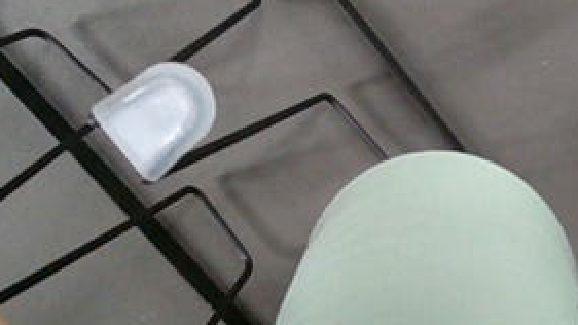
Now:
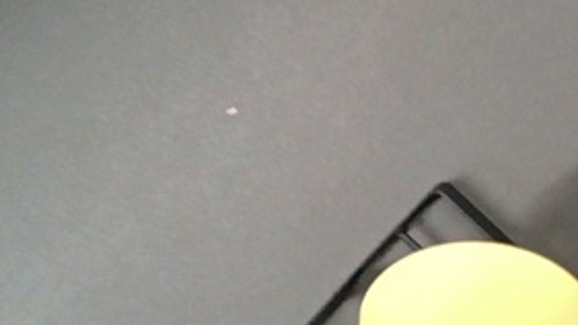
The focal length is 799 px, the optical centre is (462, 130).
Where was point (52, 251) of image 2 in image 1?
out of view
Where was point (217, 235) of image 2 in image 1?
out of view
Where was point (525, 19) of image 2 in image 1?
out of view
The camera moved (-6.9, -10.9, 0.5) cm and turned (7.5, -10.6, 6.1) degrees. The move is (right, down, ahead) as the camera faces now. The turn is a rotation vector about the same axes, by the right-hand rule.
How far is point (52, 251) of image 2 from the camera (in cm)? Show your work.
Match in image 1: out of view, so can't triangulate
Estimated depth ~ 35.9 cm
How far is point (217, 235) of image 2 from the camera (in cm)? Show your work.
Match in image 1: out of view, so can't triangulate
Estimated depth ~ 34.2 cm
